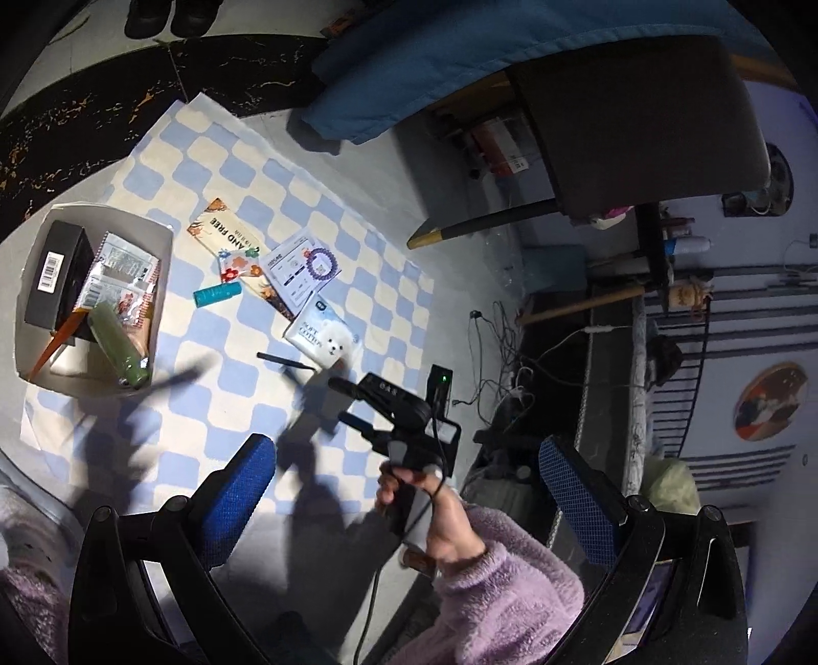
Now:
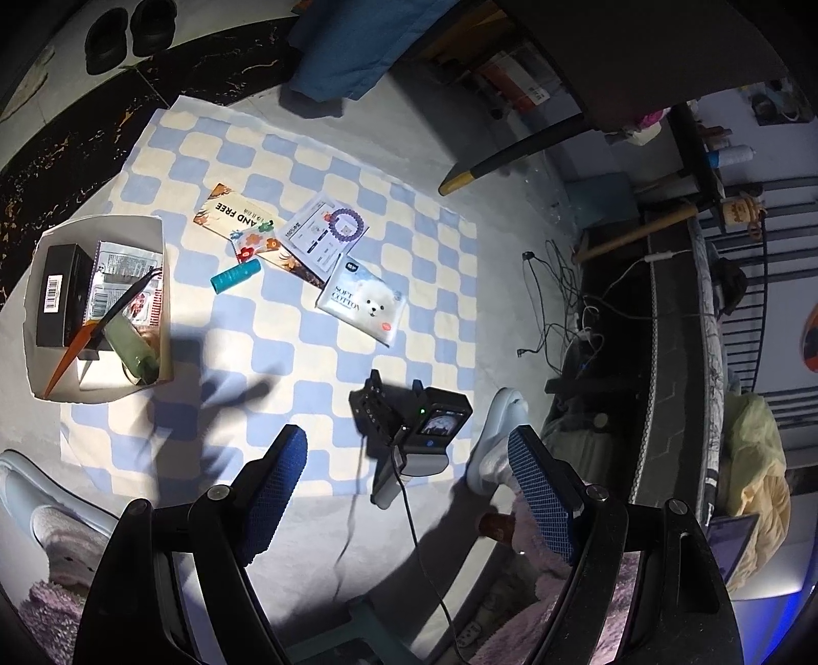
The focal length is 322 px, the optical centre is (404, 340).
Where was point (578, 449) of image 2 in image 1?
[500, 496]
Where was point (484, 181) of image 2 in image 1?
[450, 242]
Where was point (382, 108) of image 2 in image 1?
[375, 153]
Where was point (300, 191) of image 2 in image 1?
[288, 223]
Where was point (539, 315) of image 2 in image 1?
[476, 371]
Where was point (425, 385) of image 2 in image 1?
[368, 423]
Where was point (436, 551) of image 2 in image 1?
[362, 576]
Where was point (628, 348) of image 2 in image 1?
[556, 409]
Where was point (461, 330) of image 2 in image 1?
[405, 377]
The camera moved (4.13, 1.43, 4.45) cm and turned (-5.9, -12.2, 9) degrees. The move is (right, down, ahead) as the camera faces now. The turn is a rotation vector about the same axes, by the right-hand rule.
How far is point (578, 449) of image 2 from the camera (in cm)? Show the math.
Match in image 1: (500, 496)
Lens distortion: too large to triangulate
Depth: about 73.8 cm
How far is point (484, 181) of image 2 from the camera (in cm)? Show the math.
Match in image 1: (450, 242)
Lens distortion: too large to triangulate
Depth: about 70.5 cm
